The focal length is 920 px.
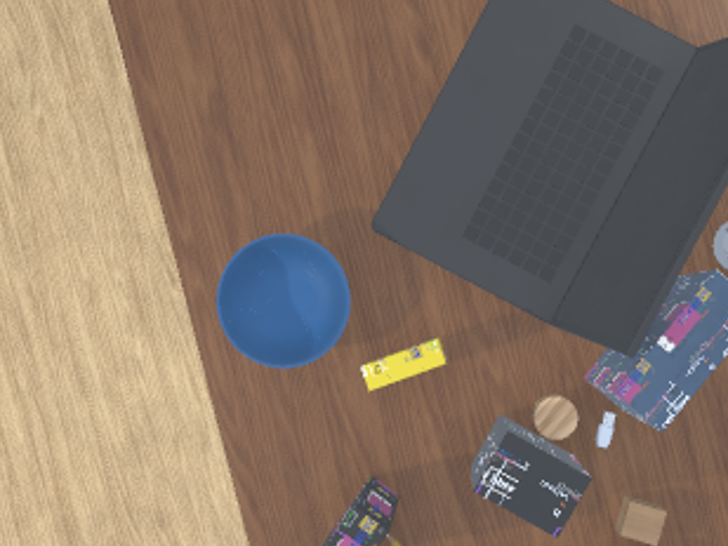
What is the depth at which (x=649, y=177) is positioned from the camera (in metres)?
0.947

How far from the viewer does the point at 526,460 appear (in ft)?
2.830

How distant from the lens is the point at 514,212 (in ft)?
3.325

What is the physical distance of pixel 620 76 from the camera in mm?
1009

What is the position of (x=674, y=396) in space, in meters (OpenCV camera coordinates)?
(0.280, 0.111, 0.805)

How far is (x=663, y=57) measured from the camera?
1.007 m

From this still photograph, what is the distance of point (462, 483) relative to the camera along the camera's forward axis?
1018mm

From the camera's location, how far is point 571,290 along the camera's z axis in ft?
3.250

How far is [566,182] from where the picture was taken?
1011 mm

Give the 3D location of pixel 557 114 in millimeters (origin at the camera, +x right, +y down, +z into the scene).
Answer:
(213, -174, 1014)

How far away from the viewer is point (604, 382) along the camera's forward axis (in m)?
0.883

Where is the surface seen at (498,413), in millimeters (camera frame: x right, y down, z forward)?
(151, 158, 1017)
